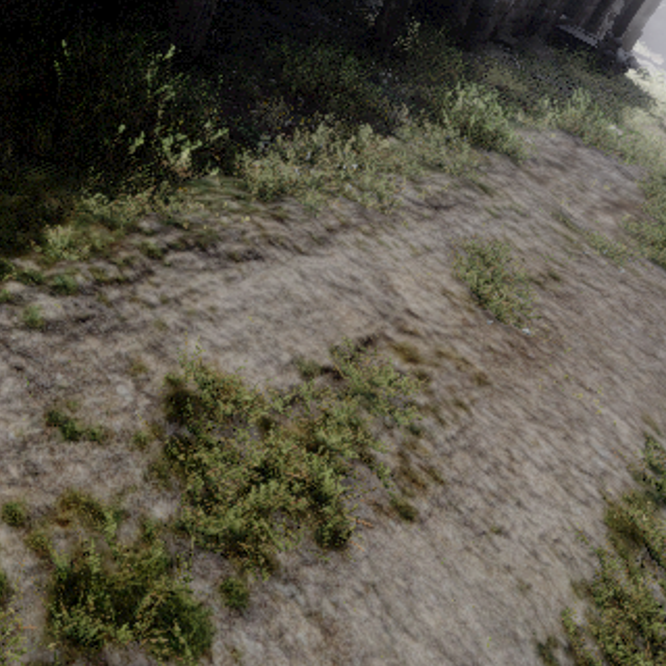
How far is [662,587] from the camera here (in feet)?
12.9

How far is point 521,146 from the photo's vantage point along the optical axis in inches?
362

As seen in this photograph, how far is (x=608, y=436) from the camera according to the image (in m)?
4.71

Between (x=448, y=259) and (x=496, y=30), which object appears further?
(x=496, y=30)

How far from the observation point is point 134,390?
3363 mm

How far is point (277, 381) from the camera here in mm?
3810

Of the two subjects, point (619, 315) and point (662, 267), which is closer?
point (619, 315)

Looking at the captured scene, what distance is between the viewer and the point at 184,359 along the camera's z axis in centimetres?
355

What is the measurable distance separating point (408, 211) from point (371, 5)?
876cm

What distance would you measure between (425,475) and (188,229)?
7.18ft

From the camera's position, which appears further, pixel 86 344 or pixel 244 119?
pixel 244 119

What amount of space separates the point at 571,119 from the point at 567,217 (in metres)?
4.12

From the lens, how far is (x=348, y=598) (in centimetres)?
305

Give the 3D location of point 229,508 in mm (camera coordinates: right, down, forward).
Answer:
(-452, 742, 3125)

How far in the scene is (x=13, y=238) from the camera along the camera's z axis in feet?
12.4

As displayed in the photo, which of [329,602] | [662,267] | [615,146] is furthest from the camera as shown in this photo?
[615,146]

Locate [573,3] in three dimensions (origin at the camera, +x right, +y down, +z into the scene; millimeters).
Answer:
(8496, -11669, 21730)

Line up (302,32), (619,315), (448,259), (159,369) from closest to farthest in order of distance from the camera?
(159,369) → (448,259) → (619,315) → (302,32)

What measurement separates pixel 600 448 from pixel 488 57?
11331mm

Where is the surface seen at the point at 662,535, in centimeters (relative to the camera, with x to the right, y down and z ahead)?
(195, 115, 414)

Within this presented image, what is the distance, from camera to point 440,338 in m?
4.80

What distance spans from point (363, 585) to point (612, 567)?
58.1 inches

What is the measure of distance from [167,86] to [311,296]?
1961mm
